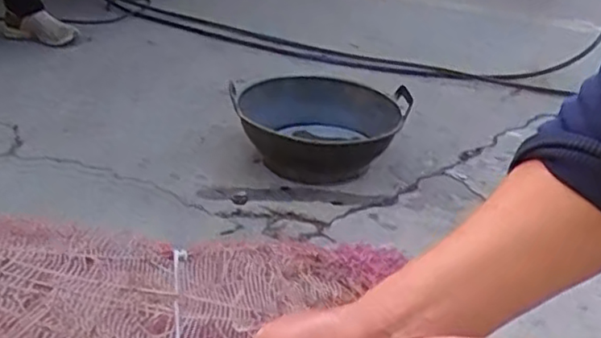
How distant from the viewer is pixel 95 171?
133.0 centimetres

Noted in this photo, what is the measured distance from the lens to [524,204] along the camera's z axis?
37.8 cm

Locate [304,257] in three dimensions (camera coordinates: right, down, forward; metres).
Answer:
(0.007, 0.139, 1.015)

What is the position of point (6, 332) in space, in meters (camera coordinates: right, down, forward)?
(-0.305, 0.170, 0.666)

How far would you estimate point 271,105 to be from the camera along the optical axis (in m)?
1.51

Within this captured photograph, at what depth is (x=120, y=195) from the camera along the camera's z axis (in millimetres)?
1233

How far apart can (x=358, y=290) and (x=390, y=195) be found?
449 millimetres

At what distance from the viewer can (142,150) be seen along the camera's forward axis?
57.55 inches

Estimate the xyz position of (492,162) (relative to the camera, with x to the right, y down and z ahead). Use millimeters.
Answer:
(460, -14, 1540)

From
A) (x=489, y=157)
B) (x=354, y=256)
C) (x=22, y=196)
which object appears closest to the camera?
(x=354, y=256)

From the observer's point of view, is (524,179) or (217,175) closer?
(524,179)

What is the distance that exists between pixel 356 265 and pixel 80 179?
61.0 centimetres

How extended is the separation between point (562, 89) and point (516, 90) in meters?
0.14

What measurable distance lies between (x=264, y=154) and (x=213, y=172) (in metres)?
0.12

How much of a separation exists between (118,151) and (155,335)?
74.6 centimetres

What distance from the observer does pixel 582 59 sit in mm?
2040

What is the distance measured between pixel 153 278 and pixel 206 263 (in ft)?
0.32

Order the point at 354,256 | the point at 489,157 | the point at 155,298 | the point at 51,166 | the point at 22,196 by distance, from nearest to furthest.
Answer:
the point at 155,298 → the point at 354,256 → the point at 22,196 → the point at 51,166 → the point at 489,157

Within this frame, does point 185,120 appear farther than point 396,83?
No

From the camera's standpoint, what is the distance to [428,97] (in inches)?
74.86

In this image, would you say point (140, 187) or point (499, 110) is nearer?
point (140, 187)

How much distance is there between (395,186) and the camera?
143.1 centimetres

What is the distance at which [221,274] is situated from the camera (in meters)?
0.93
